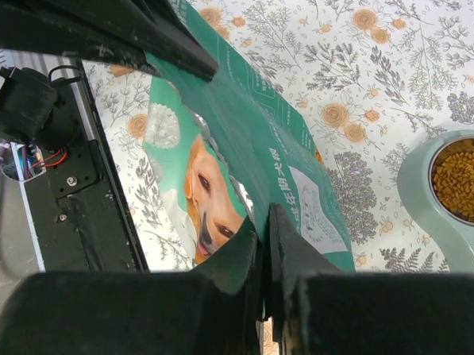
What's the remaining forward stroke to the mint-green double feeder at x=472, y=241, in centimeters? I'd say 11.1 cm.
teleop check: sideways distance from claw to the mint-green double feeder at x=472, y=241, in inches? 9.4 in right, roughly.
